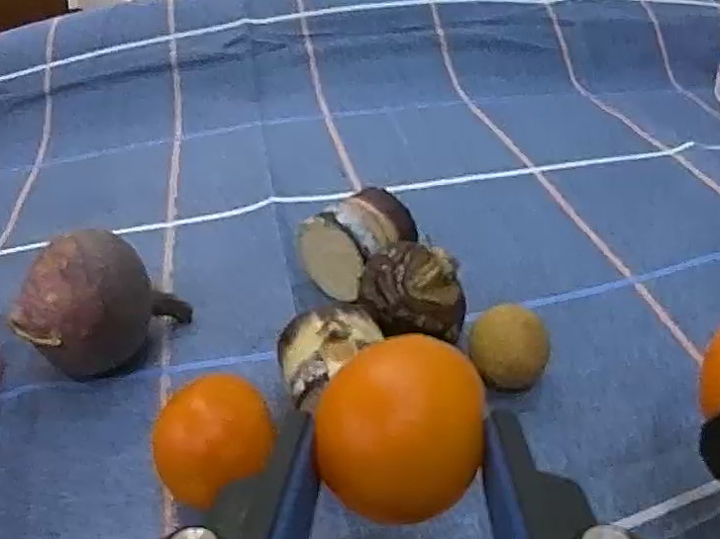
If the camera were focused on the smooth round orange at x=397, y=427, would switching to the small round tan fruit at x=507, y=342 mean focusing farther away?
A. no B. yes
B.
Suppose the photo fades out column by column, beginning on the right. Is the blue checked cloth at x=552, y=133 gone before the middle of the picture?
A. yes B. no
A.
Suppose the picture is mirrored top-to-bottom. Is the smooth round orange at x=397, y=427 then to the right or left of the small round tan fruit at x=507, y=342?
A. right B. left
B.
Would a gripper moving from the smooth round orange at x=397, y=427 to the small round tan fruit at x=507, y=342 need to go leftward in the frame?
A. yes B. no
B.
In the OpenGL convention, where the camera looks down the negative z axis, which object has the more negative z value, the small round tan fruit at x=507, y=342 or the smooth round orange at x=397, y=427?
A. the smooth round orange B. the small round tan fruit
B.
